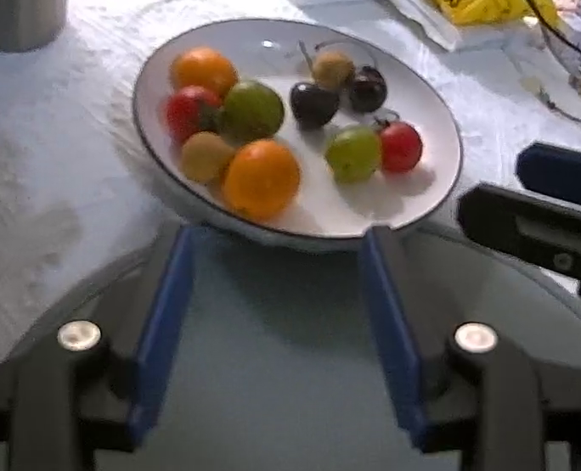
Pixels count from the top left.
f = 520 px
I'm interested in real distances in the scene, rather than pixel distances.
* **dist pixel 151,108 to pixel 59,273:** 9.5 cm.
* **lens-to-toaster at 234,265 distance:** Not in the image.
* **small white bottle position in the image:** Not in the image.
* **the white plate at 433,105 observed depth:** 29.4 cm.
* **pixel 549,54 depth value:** 42.7 cm.
